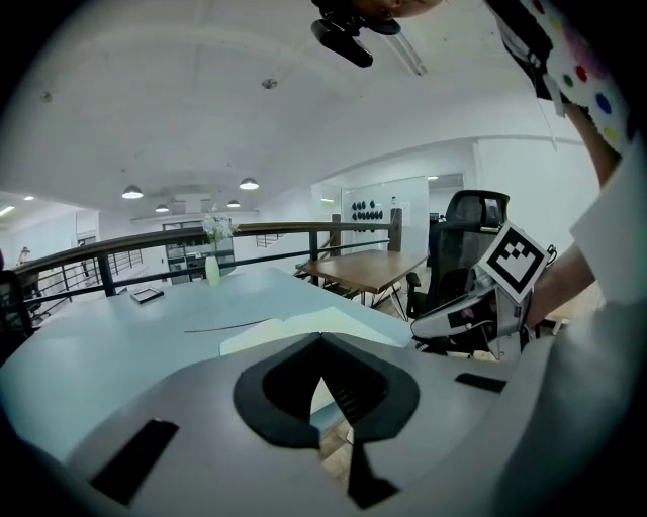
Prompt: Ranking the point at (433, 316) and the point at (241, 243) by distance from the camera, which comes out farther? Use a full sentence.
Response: Depth comparison of the point at (433, 316) and the point at (241, 243): the farther is the point at (241, 243).

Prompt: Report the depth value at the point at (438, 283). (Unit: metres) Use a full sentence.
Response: The point at (438, 283) sits 0.66 m from the camera.

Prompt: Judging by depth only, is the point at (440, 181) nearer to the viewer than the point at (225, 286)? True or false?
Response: False

